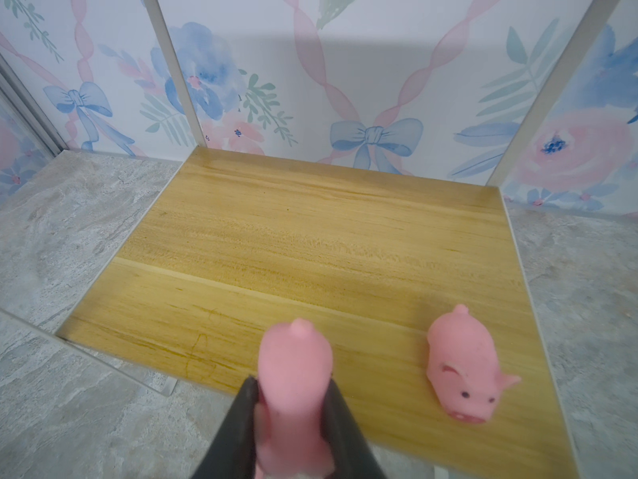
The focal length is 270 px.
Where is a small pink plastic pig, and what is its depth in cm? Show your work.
Pixel: (465, 375)
Opposite edges: (434, 389), (494, 347)
Size in the image = √((494 - 434)² + (389 - 347)²) = 73 px
Real size ≈ 3.5 cm
Depth = focal length · real size / size in the image = 270 · 3.5 / 73 = 12.9 cm
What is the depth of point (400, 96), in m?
0.391
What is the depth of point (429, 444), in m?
0.130
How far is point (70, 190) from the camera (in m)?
0.512
